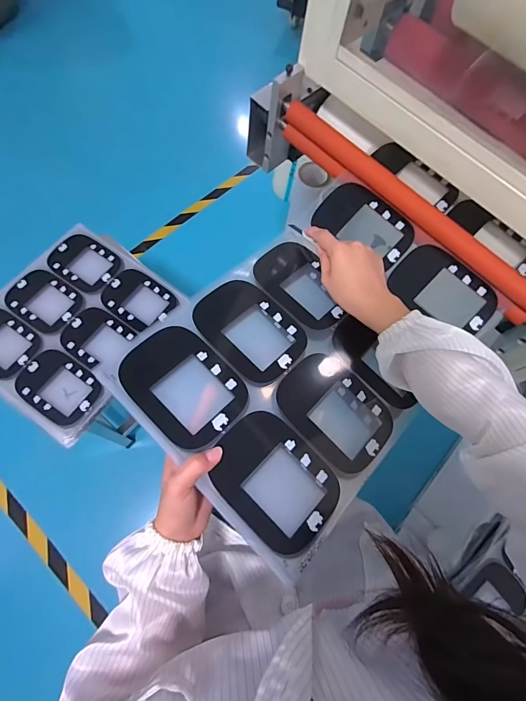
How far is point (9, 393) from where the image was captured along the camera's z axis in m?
0.617

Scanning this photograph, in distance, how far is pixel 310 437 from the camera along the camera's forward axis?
1.293ft

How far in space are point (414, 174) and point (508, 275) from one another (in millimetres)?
188

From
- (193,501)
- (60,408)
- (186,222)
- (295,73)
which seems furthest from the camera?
(186,222)

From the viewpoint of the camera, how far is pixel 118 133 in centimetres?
220.9

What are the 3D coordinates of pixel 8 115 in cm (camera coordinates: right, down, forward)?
(-121.2, -111.9, 177.6)

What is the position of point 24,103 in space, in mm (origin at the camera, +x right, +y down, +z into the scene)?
(-1151, -1194, 1801)

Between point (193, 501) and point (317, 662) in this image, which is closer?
point (317, 662)

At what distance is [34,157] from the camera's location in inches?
77.27

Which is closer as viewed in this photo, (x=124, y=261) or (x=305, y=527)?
(x=305, y=527)

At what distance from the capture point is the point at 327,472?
15.07 inches

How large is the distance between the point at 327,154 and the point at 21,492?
3.749ft

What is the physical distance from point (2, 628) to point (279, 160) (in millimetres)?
1800

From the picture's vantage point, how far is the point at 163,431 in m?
0.366

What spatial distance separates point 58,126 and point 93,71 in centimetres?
35.0

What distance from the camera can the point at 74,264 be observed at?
2.322 feet

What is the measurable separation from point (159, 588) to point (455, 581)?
0.646 metres

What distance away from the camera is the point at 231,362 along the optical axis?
0.410m

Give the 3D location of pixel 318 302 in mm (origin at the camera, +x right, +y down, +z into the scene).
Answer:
(71, -61, 474)

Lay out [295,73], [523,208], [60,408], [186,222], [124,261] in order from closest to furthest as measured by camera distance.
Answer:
[523,208], [295,73], [60,408], [124,261], [186,222]

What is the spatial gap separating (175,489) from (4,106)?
2.193 m

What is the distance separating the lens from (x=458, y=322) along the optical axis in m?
0.469
